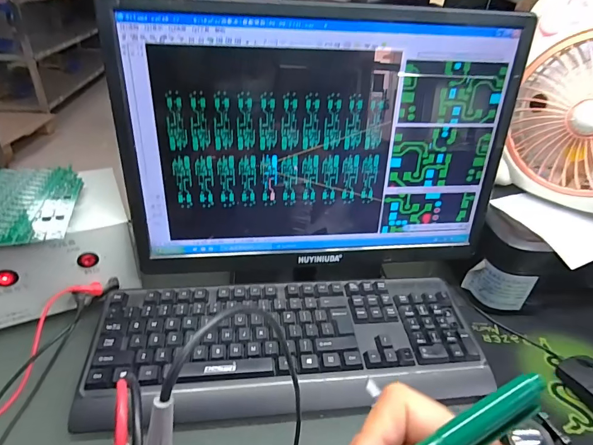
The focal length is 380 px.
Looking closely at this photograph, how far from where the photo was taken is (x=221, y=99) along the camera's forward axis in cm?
38.9

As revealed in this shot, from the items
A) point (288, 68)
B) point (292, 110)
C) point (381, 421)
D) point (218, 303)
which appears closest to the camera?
point (381, 421)

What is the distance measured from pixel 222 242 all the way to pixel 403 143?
9.64 inches

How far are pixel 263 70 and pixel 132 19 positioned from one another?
51.7 cm

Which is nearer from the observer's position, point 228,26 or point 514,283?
point 228,26

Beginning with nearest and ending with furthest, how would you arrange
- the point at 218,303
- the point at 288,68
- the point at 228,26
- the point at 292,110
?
1. the point at 228,26
2. the point at 292,110
3. the point at 218,303
4. the point at 288,68

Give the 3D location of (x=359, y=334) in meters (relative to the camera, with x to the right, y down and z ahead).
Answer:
(0.073, 0.130, 0.440)

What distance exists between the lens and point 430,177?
18.15 inches

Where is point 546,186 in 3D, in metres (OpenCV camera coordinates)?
(0.344, -0.049, 0.518)

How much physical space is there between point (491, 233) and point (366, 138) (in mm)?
216

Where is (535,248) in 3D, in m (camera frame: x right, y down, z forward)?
(0.292, 0.032, 0.461)

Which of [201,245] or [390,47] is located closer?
[390,47]

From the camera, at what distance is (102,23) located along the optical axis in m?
0.344

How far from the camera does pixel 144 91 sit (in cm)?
37.5

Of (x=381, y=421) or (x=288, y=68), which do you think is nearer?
(x=381, y=421)

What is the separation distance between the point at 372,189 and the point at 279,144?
0.127 meters

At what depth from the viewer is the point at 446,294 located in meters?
0.494

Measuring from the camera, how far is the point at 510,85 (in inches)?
16.90

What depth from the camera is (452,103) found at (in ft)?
1.400

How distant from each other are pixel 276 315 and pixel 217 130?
0.221 meters

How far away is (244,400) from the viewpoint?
0.377 metres

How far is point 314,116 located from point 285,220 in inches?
14.58

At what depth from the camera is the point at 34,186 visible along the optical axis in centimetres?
45.5
